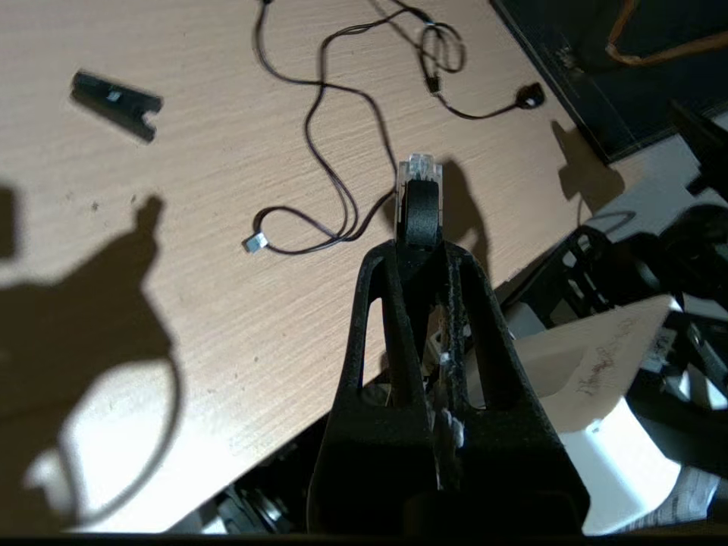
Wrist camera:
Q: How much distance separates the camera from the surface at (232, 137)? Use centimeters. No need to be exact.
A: 44
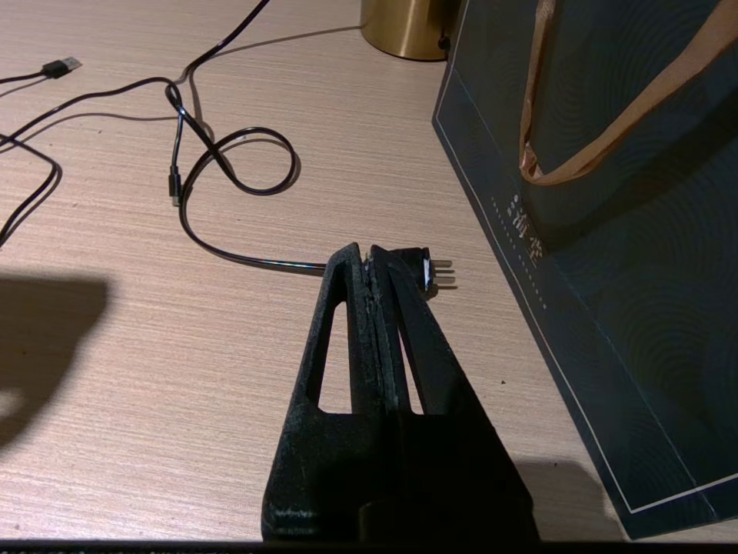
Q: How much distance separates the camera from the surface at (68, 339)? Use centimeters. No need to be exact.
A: 27
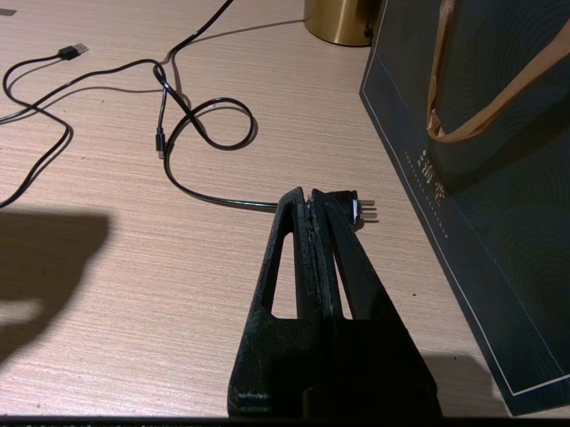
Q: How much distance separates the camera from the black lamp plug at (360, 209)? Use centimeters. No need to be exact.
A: 31
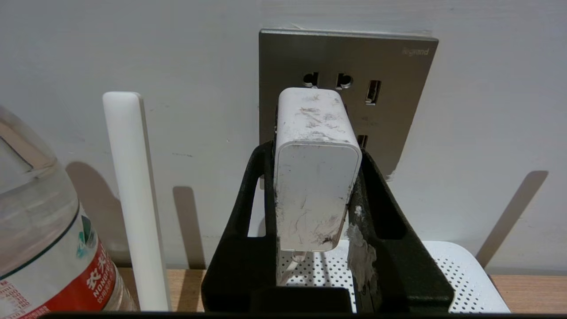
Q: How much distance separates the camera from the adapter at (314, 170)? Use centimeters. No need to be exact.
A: 10
